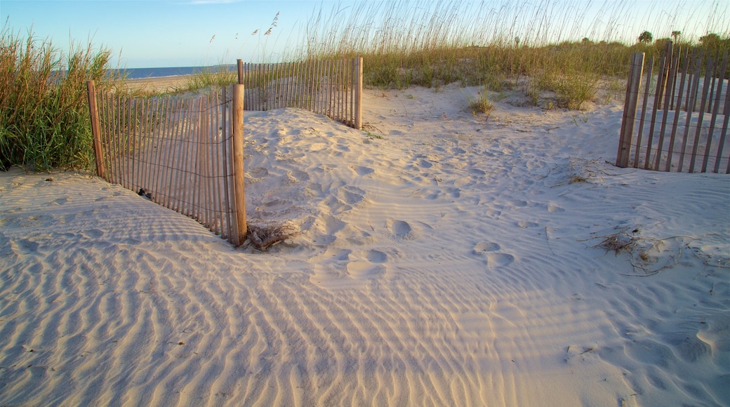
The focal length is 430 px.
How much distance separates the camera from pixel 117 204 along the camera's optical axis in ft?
14.6

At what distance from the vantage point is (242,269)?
3.28 m

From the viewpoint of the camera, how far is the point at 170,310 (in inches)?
106

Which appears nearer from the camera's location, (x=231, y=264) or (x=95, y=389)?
(x=95, y=389)

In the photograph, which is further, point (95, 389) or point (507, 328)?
point (507, 328)

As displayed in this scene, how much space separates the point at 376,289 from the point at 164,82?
1670 cm

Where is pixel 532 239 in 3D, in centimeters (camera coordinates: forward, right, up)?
(378, 149, -32)

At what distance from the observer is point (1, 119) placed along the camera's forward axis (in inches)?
207

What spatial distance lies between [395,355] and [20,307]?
7.75 ft

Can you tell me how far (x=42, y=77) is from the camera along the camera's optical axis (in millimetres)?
5668

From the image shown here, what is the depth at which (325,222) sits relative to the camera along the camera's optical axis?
13.7ft

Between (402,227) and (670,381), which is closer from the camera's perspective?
(670,381)

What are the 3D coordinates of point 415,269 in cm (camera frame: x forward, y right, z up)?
(335, 40, -52)

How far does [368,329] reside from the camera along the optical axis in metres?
2.62

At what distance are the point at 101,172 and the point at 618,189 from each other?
613 cm

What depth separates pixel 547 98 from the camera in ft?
27.9

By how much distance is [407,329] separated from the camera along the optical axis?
104 inches

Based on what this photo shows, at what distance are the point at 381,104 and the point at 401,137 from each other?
2.07 meters

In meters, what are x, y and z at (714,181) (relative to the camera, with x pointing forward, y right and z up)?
(4.18, 3.44, 0.22)

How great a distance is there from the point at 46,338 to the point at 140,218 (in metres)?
1.84

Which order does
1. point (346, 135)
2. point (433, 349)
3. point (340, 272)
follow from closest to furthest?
point (433, 349) < point (340, 272) < point (346, 135)

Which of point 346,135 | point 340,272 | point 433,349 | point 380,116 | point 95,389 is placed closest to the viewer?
point 95,389

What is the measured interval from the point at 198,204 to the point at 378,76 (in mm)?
7109
